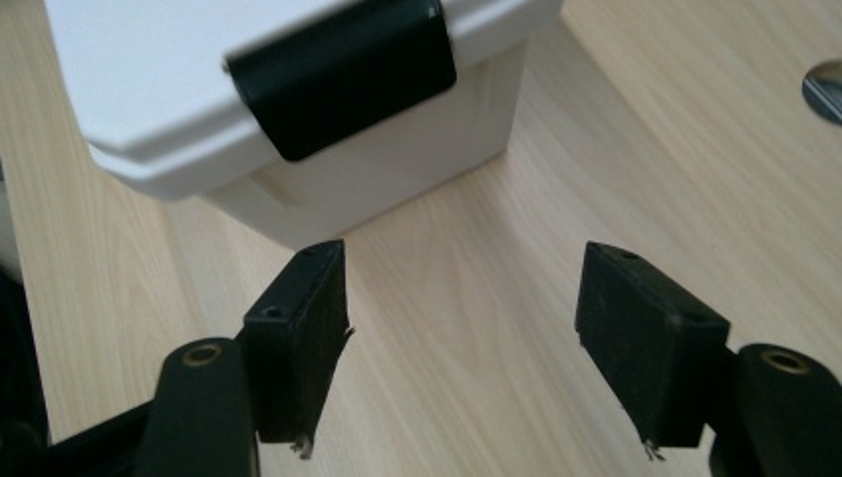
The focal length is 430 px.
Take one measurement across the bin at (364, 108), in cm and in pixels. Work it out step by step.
Physical size ≈ 18.7 cm
Opposite edges: (80, 124), (511, 124)
Size in pixels = 511 − 80 = 431 px
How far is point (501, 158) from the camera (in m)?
0.28
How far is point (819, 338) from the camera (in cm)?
22.3
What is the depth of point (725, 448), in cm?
6.4
